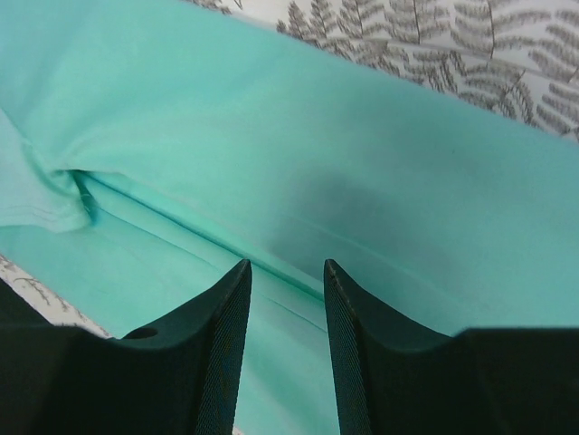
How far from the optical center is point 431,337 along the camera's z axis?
71mm

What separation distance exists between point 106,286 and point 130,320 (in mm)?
31

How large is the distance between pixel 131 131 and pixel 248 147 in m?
0.065

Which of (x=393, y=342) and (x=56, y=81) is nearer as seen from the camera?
(x=393, y=342)

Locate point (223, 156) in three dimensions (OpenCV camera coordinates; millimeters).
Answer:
(-32, -31, 171)

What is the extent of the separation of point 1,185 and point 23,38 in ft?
0.425

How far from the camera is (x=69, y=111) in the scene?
193 millimetres

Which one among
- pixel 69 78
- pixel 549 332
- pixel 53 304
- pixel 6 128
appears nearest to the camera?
pixel 549 332

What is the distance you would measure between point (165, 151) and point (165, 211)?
0.130ft

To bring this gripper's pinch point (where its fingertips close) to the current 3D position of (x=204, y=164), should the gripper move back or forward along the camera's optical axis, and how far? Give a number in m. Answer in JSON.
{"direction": "forward", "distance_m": 0.027}

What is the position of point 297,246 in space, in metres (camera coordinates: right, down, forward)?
(0.003, 0.012, 0.168)

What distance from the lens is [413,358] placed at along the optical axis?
0.043 m

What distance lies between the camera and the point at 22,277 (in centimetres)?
31.6

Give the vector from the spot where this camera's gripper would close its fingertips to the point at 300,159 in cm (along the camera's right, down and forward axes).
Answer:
(0.6, -4.6, 0.6)

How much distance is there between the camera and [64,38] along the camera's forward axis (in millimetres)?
188

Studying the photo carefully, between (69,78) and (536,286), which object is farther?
(69,78)

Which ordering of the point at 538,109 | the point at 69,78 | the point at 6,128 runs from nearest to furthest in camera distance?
the point at 538,109 < the point at 69,78 < the point at 6,128

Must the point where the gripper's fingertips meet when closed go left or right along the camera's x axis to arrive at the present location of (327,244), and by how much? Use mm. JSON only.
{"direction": "right", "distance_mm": 19}

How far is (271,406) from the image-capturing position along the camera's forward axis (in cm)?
21.2

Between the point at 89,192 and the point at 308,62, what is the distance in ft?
0.546

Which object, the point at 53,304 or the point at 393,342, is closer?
the point at 393,342

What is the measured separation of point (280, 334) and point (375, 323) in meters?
0.121

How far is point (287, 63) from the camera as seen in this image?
0.147 metres

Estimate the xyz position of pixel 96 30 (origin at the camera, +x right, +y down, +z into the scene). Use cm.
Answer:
(-9.9, -9.8, 18.0)

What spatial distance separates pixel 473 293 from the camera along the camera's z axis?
140mm

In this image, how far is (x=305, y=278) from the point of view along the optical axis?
0.174 m

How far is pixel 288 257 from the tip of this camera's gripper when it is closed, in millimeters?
23
